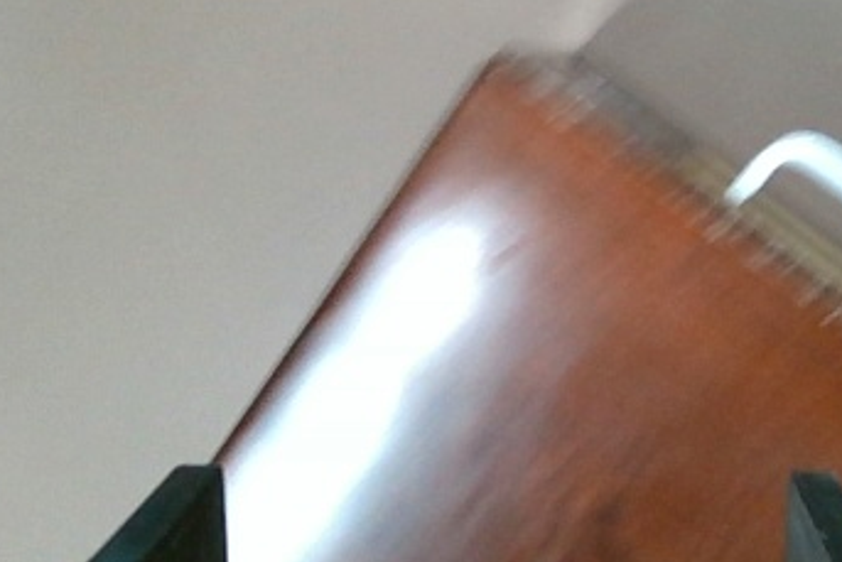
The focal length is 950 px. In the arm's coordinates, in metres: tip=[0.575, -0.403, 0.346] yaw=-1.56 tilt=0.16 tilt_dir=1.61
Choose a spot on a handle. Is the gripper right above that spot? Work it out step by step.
Handle: pixel (816, 155)
Going straight down, the gripper lands at: (602, 318)
Error right in the picture ≈ 0.084 m
Error up in the picture ≈ 0.032 m
Picture right, in the arm's axes = (cos(yaw), sin(yaw)) = (cos(-1.56), sin(-1.56)) = (0.011, -1.000)
Picture up, in the arm's axes = (-sin(yaw), cos(yaw)) = (1.000, 0.011)
Move = error right * picture right + error up * picture up = 0.084 * (0.011, -1.000) + 0.032 * (1.000, 0.011) = (0.033, -0.084) m
Target = tip + move = (0.575, -0.403) + (0.033, -0.084) = (0.608, -0.487) m
Distance to move = sqrt(0.033^2 + (-0.084)^2) = 0.090 m
Lined up (within 0.02 m)? 0.090 >= 0.02, so no
